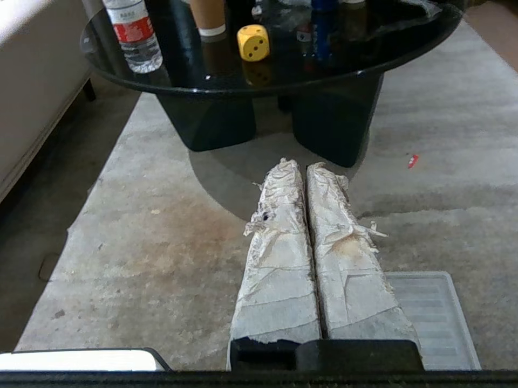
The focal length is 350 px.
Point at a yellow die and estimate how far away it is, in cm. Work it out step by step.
Location: (253, 36)
Endpoints: (250, 25), (256, 61)
Apparent size = √((256 - 250)² + (61 - 25)²) = 36 px
Actual size ≈ 6.2 cm
Depth = focal length × actual size / apparent size = 350 × 6.2 / 36 = 60.3 cm
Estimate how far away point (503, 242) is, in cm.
81.7
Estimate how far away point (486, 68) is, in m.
1.360
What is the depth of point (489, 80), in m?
1.299
